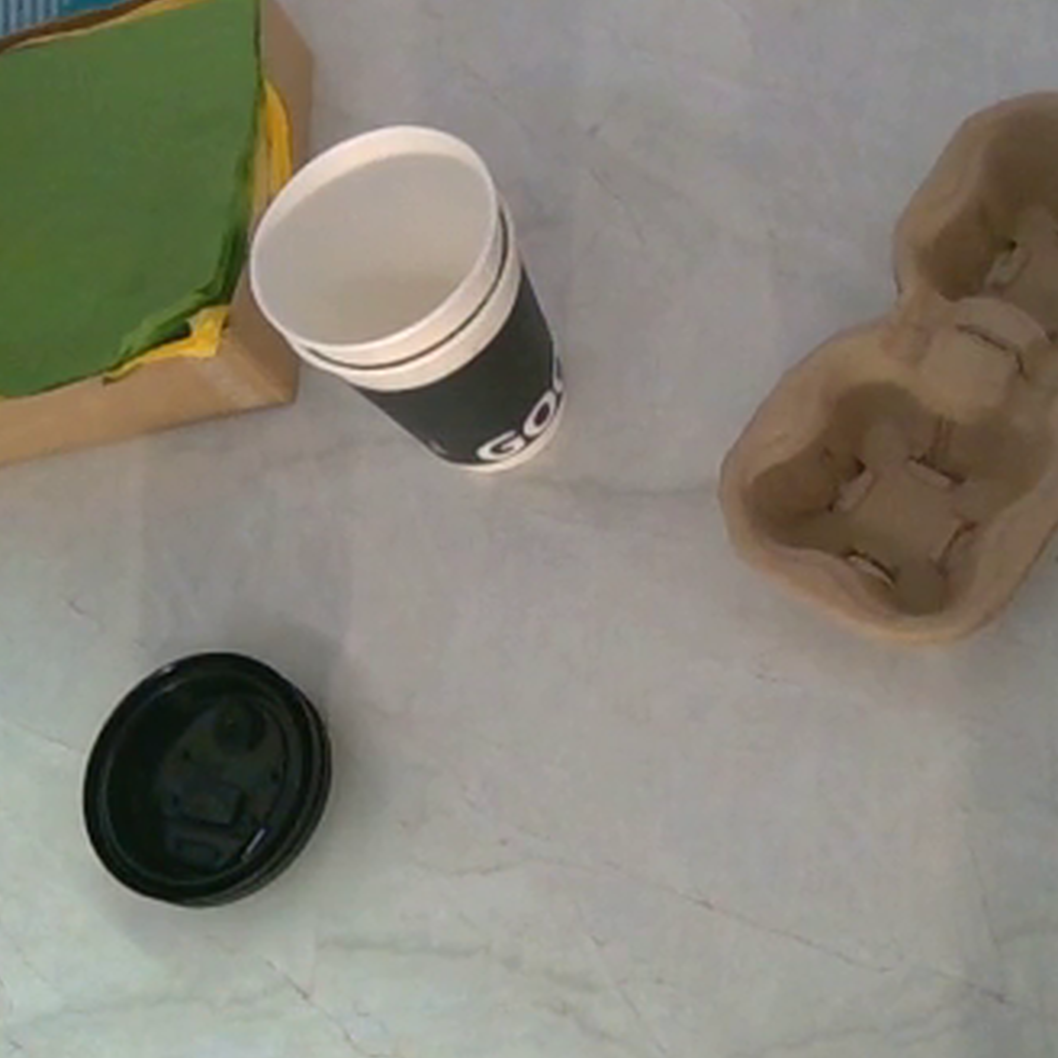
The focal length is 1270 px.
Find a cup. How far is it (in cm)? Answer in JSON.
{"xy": [390, 278], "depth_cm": 44.6}
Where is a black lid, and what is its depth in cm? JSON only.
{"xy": [210, 760], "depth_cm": 47.8}
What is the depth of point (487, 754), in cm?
46.7
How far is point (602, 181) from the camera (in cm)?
56.1
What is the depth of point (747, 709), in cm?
44.8
